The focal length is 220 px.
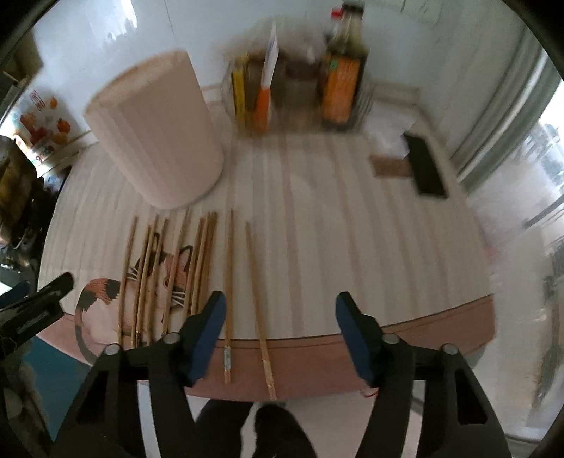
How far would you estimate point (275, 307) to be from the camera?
257mm

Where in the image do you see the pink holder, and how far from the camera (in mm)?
(155, 134), 191 mm

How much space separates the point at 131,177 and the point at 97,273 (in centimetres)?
18.7

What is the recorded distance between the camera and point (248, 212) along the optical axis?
308mm

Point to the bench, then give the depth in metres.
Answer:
[388,247], 0.282 metres

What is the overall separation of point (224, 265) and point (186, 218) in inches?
3.94

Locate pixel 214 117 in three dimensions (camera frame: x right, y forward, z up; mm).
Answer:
(-141, 397, 260)

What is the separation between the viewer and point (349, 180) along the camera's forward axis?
32.5 cm

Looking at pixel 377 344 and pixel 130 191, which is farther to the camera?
pixel 130 191

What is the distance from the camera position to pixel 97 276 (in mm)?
275

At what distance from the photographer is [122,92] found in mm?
140

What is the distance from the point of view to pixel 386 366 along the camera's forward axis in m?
0.063

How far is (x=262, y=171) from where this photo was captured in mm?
335

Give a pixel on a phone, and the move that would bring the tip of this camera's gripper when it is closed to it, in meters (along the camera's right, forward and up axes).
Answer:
(427,166), offset (0.280, 0.203, 0.178)

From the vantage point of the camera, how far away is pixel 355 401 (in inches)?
31.09

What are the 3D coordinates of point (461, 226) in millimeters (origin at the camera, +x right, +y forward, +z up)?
(327, 291, 24)

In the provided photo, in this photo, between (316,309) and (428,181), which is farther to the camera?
(428,181)

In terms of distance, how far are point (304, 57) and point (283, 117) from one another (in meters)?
0.121

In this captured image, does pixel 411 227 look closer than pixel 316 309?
No

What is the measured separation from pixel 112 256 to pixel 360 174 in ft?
1.445
